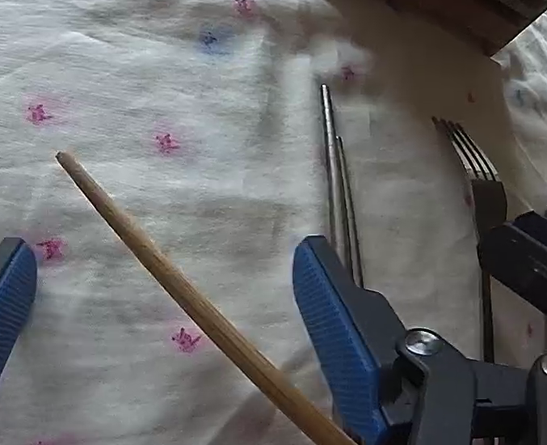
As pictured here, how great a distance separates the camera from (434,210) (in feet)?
0.628

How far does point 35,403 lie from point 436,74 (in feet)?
0.688

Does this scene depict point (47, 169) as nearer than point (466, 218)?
Yes

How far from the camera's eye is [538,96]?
27.3 cm

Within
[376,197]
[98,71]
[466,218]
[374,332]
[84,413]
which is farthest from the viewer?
[466,218]

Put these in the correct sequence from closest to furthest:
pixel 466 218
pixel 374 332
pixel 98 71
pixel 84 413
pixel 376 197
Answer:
pixel 374 332, pixel 84 413, pixel 98 71, pixel 376 197, pixel 466 218

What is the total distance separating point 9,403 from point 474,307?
0.540 feet

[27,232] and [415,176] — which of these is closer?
[27,232]

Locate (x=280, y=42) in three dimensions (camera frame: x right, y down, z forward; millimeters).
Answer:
(4, -67, 179)

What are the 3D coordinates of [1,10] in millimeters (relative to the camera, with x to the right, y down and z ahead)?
(-85, -65, 129)

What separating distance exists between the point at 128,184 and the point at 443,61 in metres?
0.171

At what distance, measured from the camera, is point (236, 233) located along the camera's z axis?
0.147 metres

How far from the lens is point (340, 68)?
19.0 cm

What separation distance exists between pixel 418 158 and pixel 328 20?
6.8 centimetres

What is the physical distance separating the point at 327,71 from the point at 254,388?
118 mm

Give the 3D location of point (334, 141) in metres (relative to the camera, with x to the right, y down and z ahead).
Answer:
(0.022, -0.028, 0.176)

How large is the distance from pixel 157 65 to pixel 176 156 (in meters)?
0.032

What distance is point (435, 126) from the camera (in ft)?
0.682

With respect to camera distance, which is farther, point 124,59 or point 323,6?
point 323,6

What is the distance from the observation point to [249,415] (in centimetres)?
13.3

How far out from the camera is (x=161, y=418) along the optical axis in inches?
4.76

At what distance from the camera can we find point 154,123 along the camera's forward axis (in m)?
0.145

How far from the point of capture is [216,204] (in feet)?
0.481
